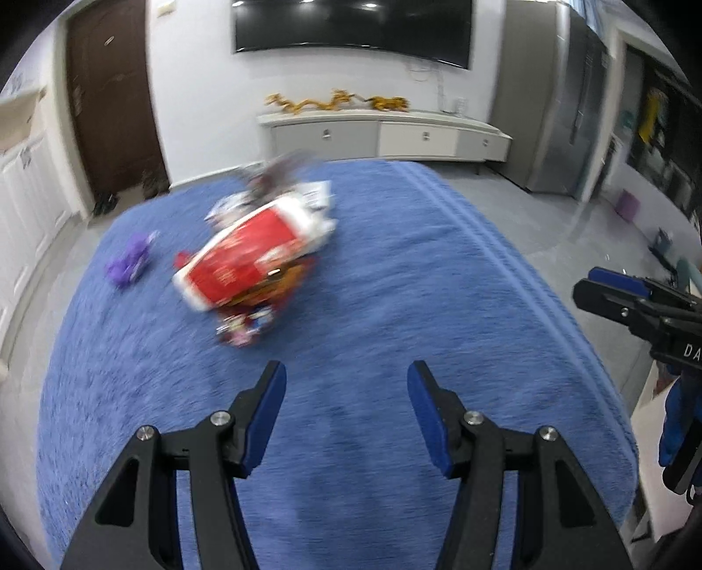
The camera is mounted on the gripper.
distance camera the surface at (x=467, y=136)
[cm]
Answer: 149cm
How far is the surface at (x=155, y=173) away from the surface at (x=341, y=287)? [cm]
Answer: 200cm
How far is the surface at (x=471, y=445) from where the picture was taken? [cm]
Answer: 7cm
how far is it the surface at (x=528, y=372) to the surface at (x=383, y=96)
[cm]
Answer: 181cm
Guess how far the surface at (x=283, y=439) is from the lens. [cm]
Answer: 15cm
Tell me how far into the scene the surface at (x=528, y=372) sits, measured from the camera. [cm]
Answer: 18cm
